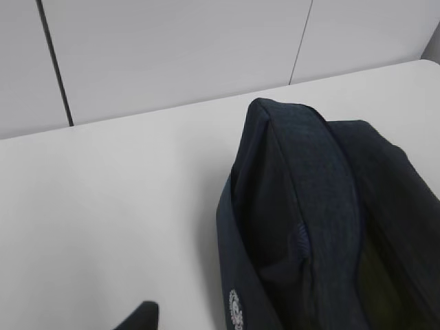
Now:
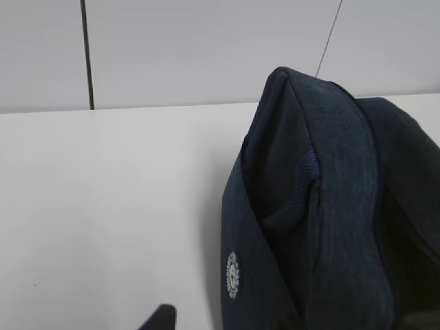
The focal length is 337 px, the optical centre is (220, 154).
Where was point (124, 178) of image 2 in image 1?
[114, 201]
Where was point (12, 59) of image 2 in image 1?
out of view
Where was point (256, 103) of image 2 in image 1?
[237, 95]
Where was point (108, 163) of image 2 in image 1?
[95, 186]
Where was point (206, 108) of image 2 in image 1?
[187, 108]
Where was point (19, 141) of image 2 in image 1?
[0, 174]
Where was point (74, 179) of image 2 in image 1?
[63, 210]
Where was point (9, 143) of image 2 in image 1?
out of view
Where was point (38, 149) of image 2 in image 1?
[21, 180]
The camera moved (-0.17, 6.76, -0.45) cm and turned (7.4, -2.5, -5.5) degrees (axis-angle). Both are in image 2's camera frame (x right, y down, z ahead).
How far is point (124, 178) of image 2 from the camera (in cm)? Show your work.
Match in image 1: (114, 201)
Lens distortion: small
With the camera's turn undone = (114, 201) rotated by (-7.4, 2.5, 5.5) degrees = (121, 236)
Disparity in y = 236 - 178 = 58 px
Pixels from centre = 236 - 154 = 82 px
Depth = (focal length * move down - pixels from centre * move ahead) / disparity = (337 * 6.76 - 82 * (-0.45)) / 58 = (2278.12 - (-36.9)) / 58 = 2315.02 / 58 = 39.9 cm
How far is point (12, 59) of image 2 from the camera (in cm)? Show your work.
Match in image 1: out of view, so can't triangulate
Depth by eye ≈ 39.6 cm
